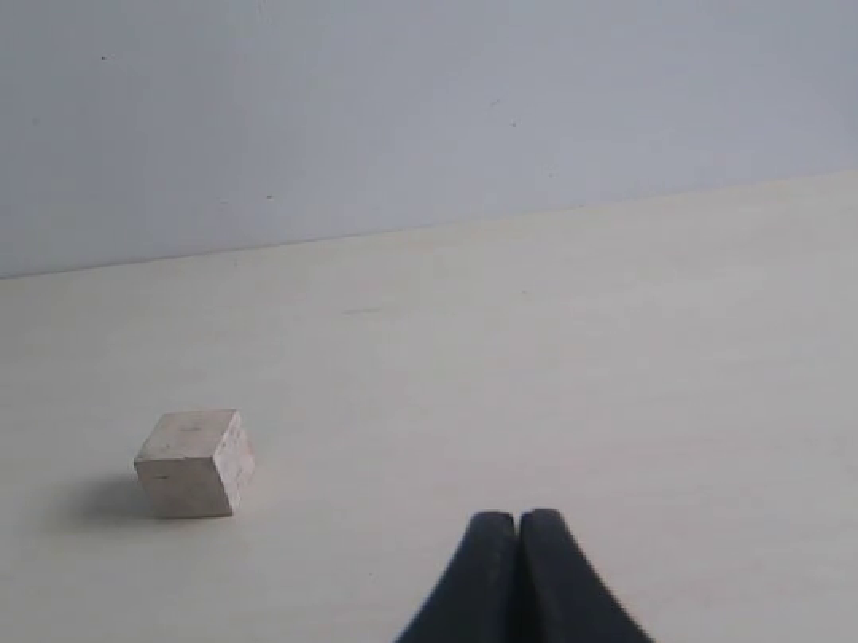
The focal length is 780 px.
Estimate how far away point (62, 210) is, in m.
0.63
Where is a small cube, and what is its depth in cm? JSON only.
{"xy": [196, 462], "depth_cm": 37.5}
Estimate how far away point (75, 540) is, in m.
0.39
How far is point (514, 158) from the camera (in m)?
0.66
